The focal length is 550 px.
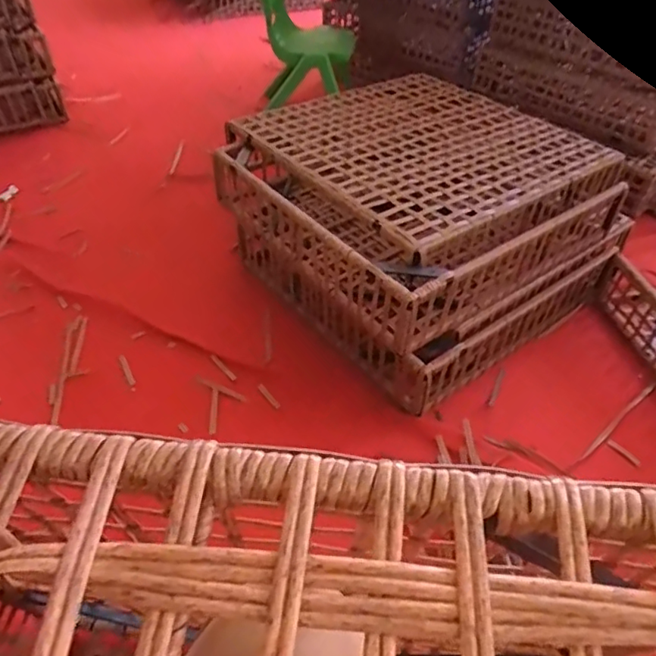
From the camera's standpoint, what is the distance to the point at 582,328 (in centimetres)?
125.4

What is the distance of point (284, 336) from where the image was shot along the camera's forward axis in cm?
113.0

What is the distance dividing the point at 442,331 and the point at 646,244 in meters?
0.831

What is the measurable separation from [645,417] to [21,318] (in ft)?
4.268

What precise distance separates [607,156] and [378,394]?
708 millimetres

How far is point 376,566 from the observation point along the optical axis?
0.218 metres

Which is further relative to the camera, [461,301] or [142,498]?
[461,301]

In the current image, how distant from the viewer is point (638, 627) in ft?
0.670

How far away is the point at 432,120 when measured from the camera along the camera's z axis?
129.5 centimetres

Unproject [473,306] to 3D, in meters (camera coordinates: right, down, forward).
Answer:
(0.268, -0.040, 1.012)

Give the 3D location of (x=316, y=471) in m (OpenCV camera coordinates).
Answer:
(-0.005, 0.063, 0.243)

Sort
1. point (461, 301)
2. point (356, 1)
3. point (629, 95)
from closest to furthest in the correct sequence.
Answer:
point (461, 301)
point (629, 95)
point (356, 1)

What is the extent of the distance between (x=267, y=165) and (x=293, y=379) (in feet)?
1.774

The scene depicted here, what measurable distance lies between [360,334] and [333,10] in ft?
4.854

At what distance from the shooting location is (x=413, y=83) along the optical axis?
4.808ft

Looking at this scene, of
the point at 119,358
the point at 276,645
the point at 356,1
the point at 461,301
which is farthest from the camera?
the point at 356,1

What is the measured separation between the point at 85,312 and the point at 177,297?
35.2 centimetres

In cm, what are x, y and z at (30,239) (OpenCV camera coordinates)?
(-70.7, -21.0, 131.2)

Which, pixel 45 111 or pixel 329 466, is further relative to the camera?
pixel 45 111

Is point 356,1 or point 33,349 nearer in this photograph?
point 33,349

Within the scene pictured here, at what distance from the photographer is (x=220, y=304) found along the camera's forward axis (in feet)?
5.080

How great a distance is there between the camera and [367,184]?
1052 millimetres

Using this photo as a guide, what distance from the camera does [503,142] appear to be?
3.979 feet
